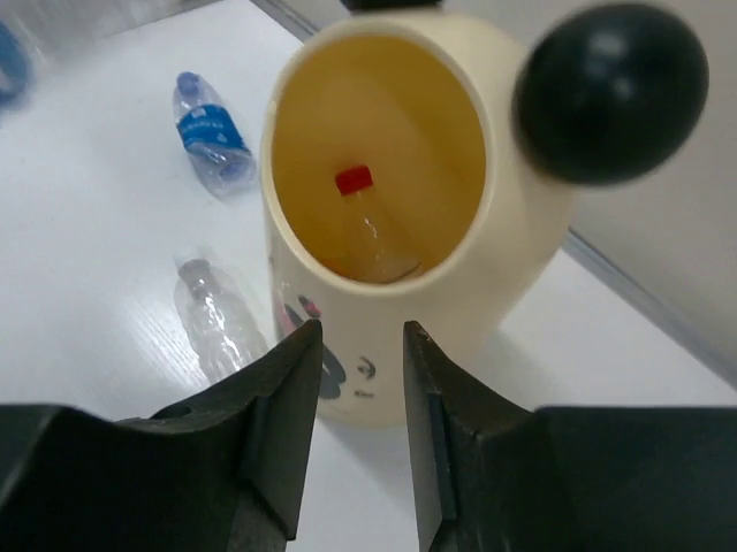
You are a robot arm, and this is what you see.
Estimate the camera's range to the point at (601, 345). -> 53.5 centimeters
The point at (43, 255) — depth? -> 49.5 centimeters
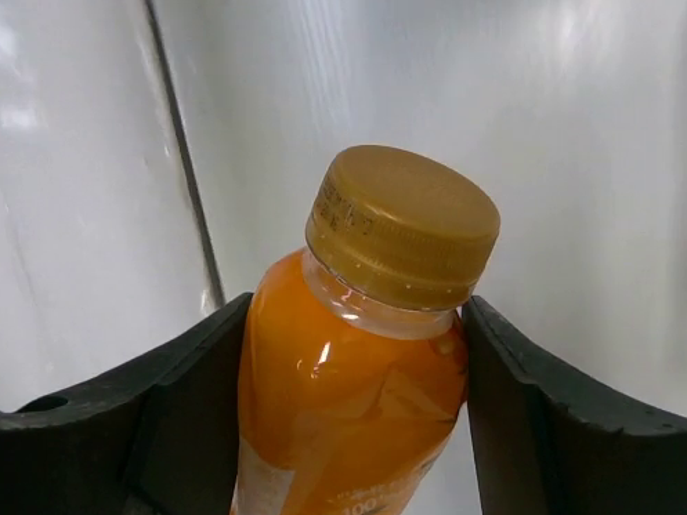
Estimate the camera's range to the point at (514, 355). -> 9.7 centimeters
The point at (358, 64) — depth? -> 28.7 centimeters
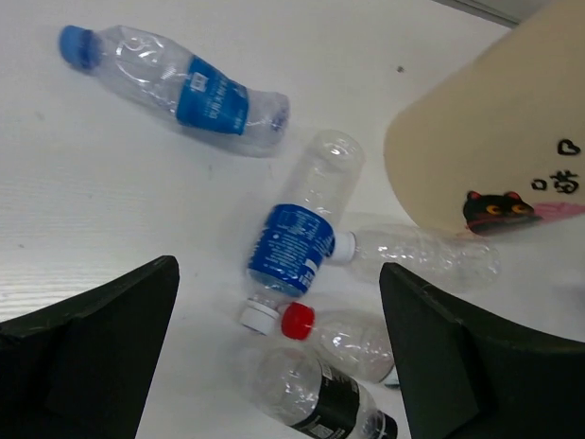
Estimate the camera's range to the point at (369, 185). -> 44.9 centimeters
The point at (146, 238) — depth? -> 33.3 centimeters
